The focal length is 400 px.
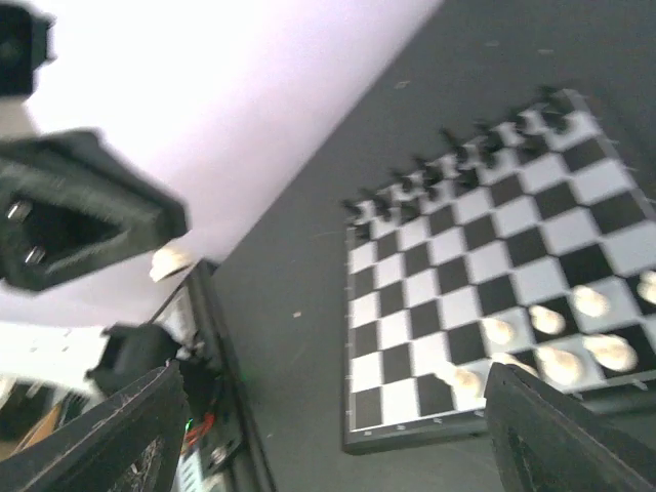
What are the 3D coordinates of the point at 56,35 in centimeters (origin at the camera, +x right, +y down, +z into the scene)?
(-36.1, -28.6, 53.6)

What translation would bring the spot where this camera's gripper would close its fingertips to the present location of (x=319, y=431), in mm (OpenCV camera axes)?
(-7, 141, 283)

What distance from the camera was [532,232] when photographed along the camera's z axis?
0.315 metres

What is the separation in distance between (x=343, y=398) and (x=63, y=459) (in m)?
0.329

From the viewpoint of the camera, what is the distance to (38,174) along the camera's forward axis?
0.525 feet

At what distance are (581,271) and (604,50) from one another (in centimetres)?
24.3

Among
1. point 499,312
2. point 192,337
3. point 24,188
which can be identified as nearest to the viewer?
point 24,188

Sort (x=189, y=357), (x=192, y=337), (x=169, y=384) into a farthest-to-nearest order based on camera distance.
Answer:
(x=192, y=337) → (x=189, y=357) → (x=169, y=384)

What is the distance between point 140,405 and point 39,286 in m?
0.147

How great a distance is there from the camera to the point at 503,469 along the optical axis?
0.085 meters

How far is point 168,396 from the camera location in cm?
8.5

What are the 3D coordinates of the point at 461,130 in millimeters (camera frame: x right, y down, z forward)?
(157, -132, 454)

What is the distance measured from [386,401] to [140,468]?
0.279 metres

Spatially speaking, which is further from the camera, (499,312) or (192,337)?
(192,337)

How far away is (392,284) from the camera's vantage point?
389 mm

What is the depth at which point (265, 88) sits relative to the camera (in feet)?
2.198

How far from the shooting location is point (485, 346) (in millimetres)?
295

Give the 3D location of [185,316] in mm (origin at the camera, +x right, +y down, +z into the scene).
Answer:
(-237, 118, 684)

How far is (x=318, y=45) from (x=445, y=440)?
0.619 m

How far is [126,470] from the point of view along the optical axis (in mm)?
70

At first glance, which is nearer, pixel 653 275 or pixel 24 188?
pixel 24 188

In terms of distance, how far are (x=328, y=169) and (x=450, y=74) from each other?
21.3 cm

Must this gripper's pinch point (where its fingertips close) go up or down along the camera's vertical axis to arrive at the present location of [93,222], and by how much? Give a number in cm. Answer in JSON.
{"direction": "up", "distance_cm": 4.5}

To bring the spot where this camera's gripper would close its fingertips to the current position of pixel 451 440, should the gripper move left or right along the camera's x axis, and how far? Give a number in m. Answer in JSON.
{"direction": "right", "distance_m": 0.090}

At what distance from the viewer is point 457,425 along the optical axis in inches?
11.08

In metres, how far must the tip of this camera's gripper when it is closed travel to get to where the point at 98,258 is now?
0.131

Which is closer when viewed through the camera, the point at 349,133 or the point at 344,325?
the point at 344,325
